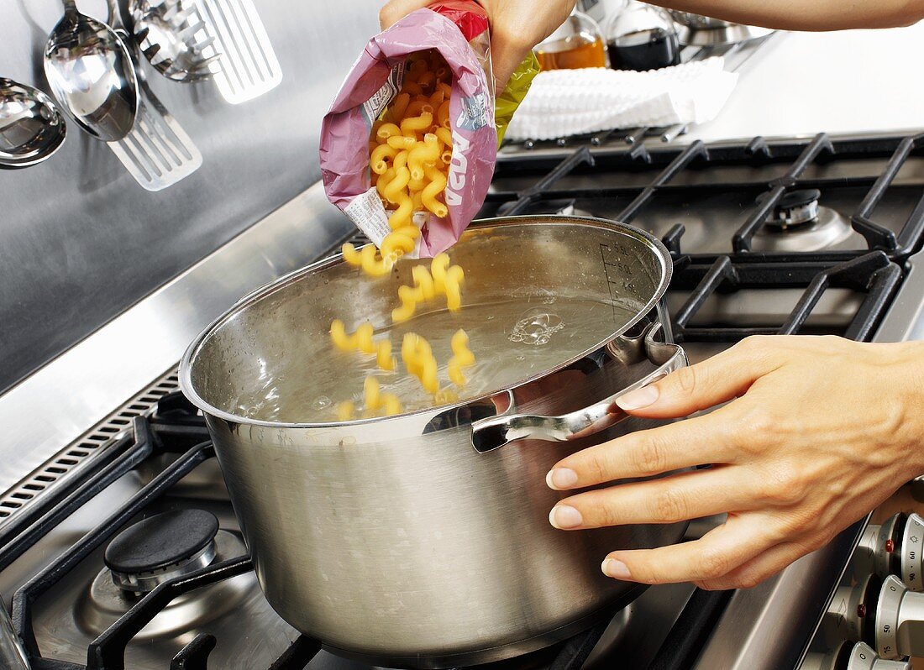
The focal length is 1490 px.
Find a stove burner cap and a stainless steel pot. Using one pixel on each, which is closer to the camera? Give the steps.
Stove burner cap: pixel (162, 548), depth ≈ 82.9 cm
Stainless steel pot: pixel (439, 471), depth ≈ 66.8 cm
Comparison: 66.8 < 82.9
Answer: stainless steel pot
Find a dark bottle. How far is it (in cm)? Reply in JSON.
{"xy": [645, 49], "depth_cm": 140.1}
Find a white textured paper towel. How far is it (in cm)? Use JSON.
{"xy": [621, 100], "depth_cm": 125.8}
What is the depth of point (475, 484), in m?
0.67
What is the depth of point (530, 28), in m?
0.89
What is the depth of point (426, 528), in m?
0.68
